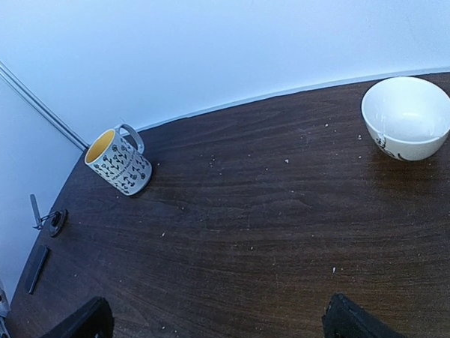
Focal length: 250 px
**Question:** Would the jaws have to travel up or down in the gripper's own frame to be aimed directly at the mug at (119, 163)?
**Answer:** Down.

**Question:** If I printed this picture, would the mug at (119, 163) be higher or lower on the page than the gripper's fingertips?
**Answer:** Higher.

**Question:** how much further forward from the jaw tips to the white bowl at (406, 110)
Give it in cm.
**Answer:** 21.8 cm.

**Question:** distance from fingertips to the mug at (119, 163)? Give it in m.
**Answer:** 0.408 m.

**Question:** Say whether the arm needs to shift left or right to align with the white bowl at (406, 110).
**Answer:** Right.

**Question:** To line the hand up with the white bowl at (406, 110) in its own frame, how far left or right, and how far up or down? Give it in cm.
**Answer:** 25.6 cm right; 6.4 cm up.

